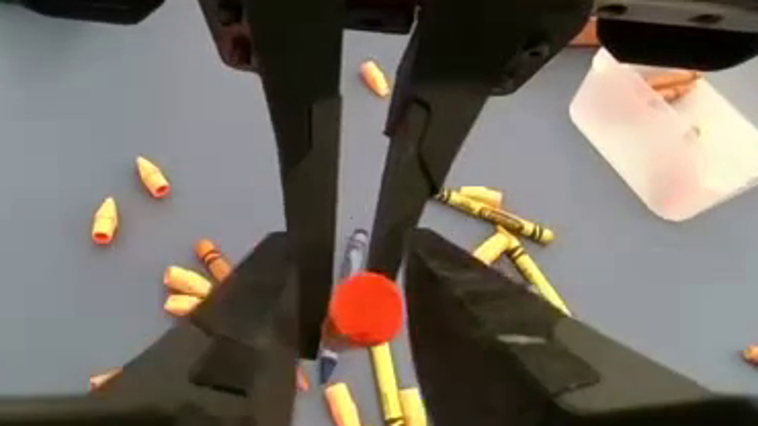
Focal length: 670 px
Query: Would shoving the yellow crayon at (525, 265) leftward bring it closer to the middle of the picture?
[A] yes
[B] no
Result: A
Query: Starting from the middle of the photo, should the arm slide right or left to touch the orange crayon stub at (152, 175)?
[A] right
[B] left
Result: B
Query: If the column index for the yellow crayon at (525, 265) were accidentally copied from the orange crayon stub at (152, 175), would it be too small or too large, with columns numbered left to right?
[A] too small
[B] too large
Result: A
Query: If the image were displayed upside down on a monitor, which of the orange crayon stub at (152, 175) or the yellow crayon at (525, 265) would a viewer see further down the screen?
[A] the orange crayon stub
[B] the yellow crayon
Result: A
